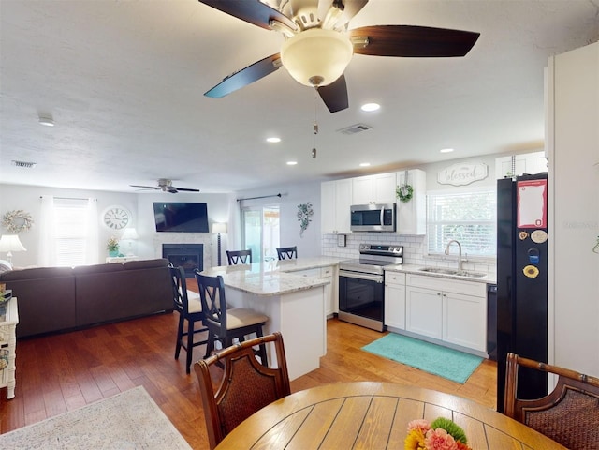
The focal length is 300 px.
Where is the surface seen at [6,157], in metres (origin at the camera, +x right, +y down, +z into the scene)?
(-3.81, -0.88, 3.89)

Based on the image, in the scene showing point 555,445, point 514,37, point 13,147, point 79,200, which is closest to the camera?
point 555,445

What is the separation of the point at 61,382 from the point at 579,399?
371cm

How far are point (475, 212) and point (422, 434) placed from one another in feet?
12.2

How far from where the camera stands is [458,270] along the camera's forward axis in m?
3.87

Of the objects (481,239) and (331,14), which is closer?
(331,14)

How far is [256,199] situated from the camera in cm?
728

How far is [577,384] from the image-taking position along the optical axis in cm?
108

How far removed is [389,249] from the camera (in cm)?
458

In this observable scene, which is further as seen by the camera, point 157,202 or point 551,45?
point 157,202

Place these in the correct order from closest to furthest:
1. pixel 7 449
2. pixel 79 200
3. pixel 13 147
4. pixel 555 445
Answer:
pixel 555 445 → pixel 7 449 → pixel 13 147 → pixel 79 200

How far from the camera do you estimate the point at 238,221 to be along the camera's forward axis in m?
7.86

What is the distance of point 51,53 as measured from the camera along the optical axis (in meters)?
1.58

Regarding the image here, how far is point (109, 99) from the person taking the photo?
7.11 ft

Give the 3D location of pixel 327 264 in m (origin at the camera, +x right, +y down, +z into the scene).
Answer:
(0.42, 0.60, 4.55)

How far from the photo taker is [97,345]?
3623 millimetres

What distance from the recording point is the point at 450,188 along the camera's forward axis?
4.08m

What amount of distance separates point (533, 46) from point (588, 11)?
0.82ft

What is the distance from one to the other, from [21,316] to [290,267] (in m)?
3.41

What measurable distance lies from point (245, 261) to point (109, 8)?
4.04 meters

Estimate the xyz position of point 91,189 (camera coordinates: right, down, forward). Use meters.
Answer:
(-5.13, -0.86, 7.37)

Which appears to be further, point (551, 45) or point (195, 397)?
point (195, 397)

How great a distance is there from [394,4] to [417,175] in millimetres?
3161
